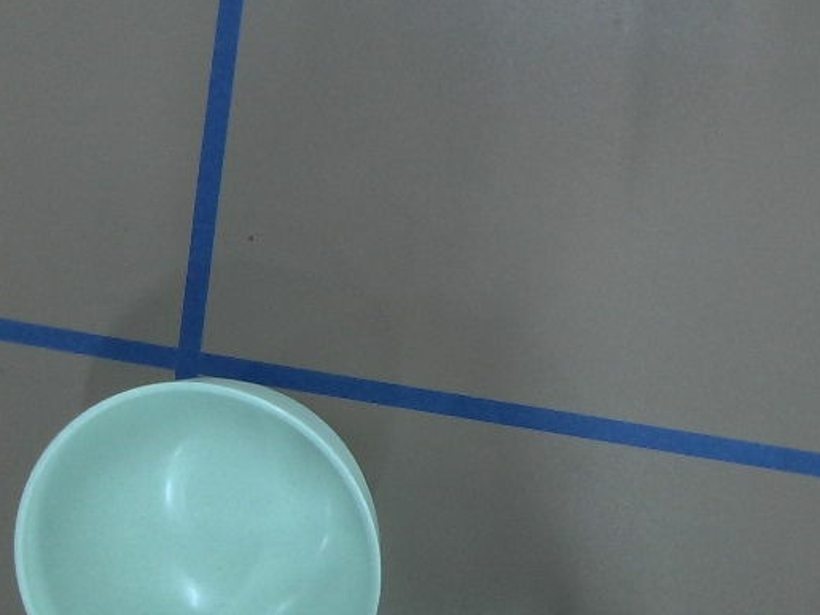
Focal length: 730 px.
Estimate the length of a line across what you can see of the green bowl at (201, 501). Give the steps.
Actual span ~ 12.7 cm
Opposite edges: (21, 503), (371, 503)
Apparent span = 371 - 21 = 350 px
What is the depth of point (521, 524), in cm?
31.3
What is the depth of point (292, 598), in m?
0.304
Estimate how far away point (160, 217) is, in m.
0.311
